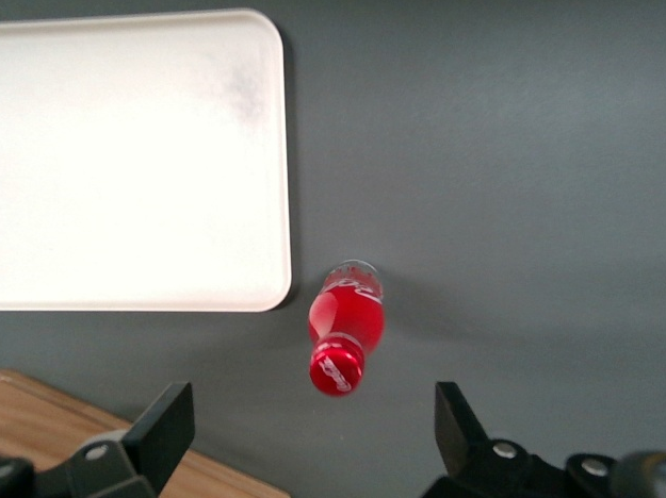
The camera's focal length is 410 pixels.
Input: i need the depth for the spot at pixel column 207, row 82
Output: around 37.2 cm
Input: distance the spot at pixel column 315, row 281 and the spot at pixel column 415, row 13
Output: around 25.3 cm
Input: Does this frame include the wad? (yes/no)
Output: no
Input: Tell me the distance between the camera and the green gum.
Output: The camera can't see the green gum from here.
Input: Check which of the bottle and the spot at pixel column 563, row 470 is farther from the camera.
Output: the bottle
